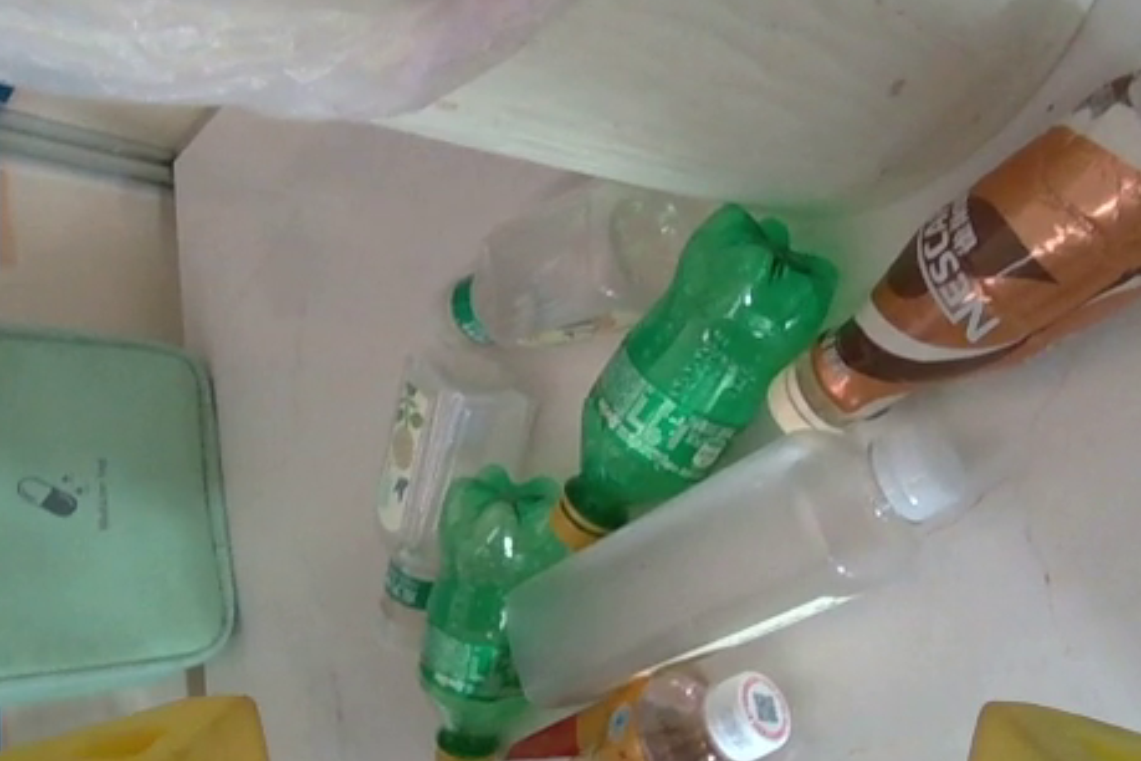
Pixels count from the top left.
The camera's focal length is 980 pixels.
> If this image were projected onto a thin screen and watched from in front of the screen, would the white cap @ (744, 707) appear to the left or right of the green bottle @ (495, 535)?
Options: right | left
right
> If a printer prints this photo starting from its bottom edge, which of the white cap @ (744, 707) or the green bottle @ (495, 535) gets printed first?
Options: the white cap | the green bottle
the white cap
> In a left-right flipped copy of this picture, which side would the white cap @ (744, 707) be on relative to the green bottle @ (495, 535), right or left?
Options: left | right
left
